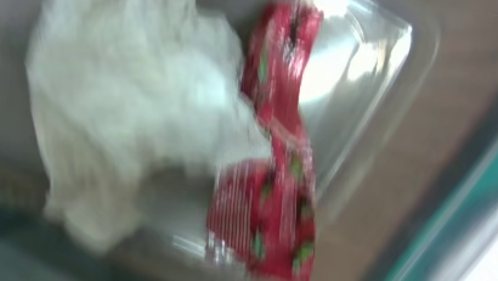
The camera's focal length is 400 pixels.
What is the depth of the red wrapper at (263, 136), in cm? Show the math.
Physical span ≈ 13.2 cm
Edges: (259, 275), (268, 7)
Span in the image = √((268 − 259)² + (275 − 7)²) = 268 px
Depth = focal length × physical span / span in the image = 400 × 13.2 / 268 = 19.7 cm
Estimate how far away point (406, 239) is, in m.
0.237
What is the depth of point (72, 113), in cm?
17.7
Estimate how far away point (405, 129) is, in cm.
21.6
